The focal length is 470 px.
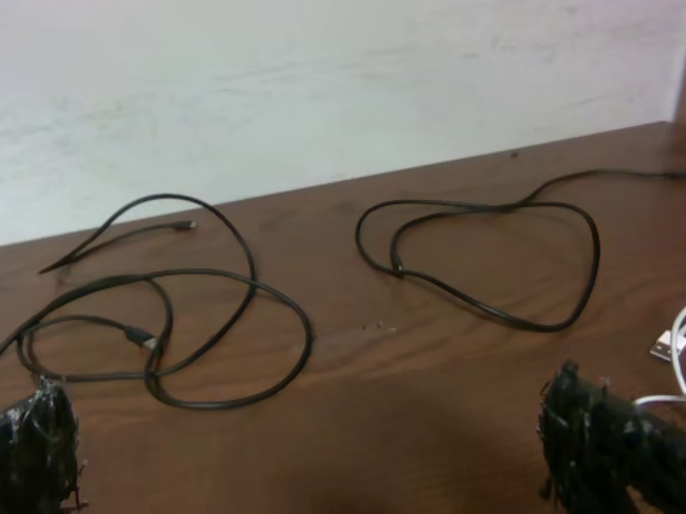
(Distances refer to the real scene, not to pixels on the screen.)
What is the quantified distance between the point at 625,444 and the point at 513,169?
1.827 feet

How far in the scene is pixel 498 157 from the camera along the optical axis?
62.7 cm

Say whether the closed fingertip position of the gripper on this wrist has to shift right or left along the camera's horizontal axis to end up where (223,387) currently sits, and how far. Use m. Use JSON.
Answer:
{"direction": "left", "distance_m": 0.078}

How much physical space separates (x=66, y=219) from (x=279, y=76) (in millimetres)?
335

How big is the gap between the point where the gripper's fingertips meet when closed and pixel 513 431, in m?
0.223

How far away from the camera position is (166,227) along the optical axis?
56.8 centimetres

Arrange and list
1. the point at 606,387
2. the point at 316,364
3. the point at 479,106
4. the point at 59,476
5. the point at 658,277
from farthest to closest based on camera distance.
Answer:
1. the point at 479,106
2. the point at 658,277
3. the point at 316,364
4. the point at 606,387
5. the point at 59,476

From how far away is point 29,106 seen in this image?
505 millimetres

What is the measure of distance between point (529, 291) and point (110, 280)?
406 mm

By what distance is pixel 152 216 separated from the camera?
0.601 m

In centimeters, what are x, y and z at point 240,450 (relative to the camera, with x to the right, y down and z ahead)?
(-6.4, 12.1, 28.4)

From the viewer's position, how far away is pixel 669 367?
307 millimetres

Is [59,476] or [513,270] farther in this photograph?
[513,270]

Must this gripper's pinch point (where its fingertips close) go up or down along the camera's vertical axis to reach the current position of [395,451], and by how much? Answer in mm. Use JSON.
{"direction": "down", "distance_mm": 79}

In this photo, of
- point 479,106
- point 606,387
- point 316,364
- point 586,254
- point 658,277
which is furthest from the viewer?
point 479,106

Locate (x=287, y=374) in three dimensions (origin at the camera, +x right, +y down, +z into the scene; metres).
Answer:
(-0.041, 0.085, 0.335)

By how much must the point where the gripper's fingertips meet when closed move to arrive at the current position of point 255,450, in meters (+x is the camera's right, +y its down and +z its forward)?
(-0.046, 0.086, 0.189)

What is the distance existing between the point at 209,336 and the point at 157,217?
281 millimetres

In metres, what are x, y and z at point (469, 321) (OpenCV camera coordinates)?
(0.095, 0.049, 0.362)

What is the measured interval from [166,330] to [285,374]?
12.6cm

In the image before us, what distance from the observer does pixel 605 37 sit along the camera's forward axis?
1.967ft

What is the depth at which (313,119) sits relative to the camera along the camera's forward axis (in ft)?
1.907

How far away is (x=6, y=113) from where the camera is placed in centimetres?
50.3

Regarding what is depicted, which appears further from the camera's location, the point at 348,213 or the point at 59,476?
the point at 348,213

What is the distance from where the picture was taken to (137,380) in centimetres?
34.5

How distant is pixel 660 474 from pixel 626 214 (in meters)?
0.462

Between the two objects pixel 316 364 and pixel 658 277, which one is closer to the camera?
pixel 316 364
